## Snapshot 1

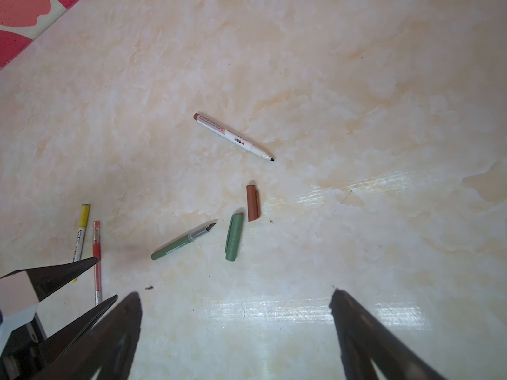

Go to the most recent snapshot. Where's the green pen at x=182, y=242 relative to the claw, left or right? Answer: left
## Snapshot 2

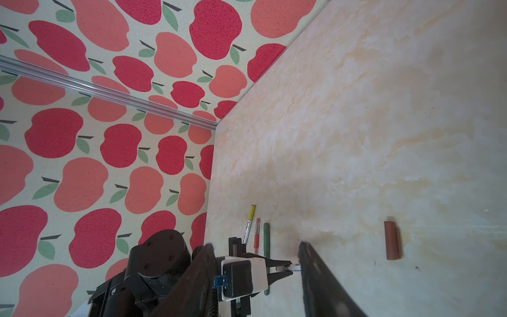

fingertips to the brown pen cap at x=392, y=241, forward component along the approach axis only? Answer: 8.3 cm
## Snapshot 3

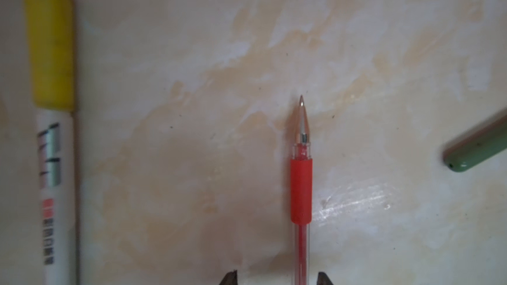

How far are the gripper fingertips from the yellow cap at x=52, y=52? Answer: 12.4 cm
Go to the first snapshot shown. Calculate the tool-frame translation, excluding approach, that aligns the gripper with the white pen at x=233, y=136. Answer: right: 0.0 cm and up: 1.1 cm
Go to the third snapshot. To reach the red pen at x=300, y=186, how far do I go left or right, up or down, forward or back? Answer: right: 1.2 cm, up: 4.0 cm and forward: 1.7 cm
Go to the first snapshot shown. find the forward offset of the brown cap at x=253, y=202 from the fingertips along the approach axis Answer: 16.1 cm
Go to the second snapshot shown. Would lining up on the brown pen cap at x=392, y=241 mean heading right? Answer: yes
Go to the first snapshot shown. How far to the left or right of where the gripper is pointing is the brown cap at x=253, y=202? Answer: right: 2.4 cm
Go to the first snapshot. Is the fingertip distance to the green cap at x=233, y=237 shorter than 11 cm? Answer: no
